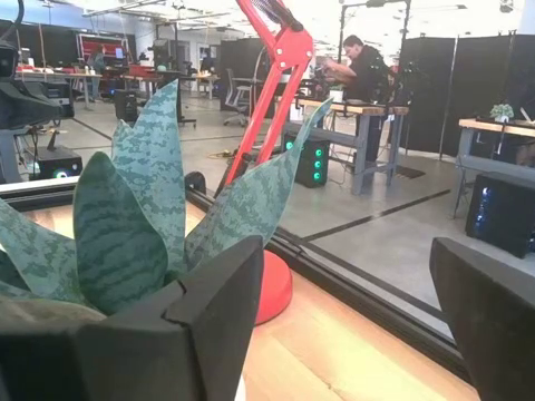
How far away from the fingertips is the plant at pixel <60, 277>? (in inches)
Answer:
approx. 5.2 inches
